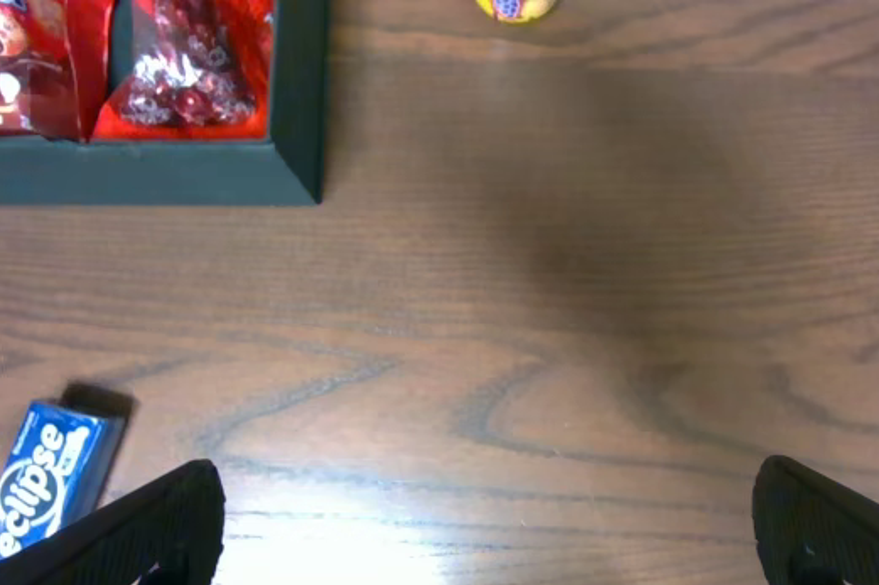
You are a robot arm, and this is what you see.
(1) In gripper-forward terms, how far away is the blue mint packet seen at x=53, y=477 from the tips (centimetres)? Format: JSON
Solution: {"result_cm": 12.6}
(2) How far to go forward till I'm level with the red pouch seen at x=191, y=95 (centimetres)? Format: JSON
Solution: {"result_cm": 22.1}
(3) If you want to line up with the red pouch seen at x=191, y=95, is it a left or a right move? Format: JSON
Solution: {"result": "left"}
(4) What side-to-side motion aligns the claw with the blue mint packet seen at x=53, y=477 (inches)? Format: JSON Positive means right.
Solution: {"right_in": -8.0}
